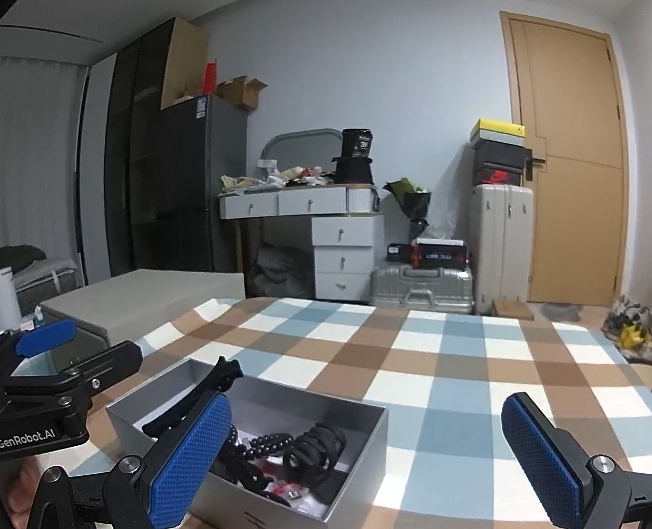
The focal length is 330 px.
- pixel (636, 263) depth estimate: 1.47 meters
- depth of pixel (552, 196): 1.72 meters
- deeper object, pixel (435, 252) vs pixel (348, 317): pixel (435, 252)
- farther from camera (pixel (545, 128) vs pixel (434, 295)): pixel (545, 128)
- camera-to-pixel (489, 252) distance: 1.45 meters
